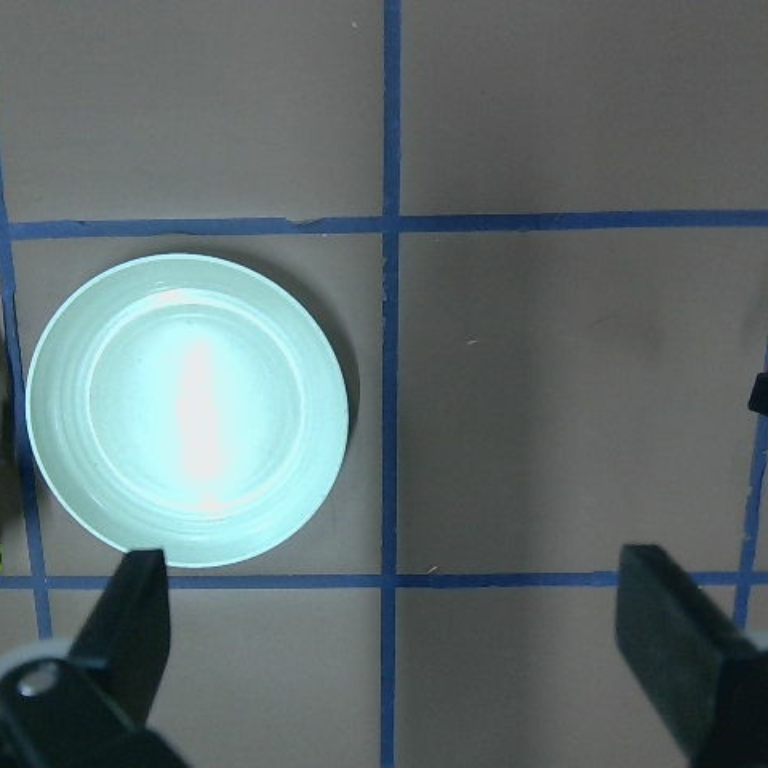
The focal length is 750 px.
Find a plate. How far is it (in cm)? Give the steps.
Position in the image: (188, 408)
Opposite edges: (31, 365), (343, 453)
Apparent size = √((343 − 31)² + (453 − 365)²) = 324 px
Real size ≈ 19.7 cm
Depth = focal length × real size ÷ apparent size = 750 × 19.7 ÷ 324 = 45.6 cm
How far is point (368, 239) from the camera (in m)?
0.455
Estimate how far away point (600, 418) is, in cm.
47.8
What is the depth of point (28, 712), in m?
0.092
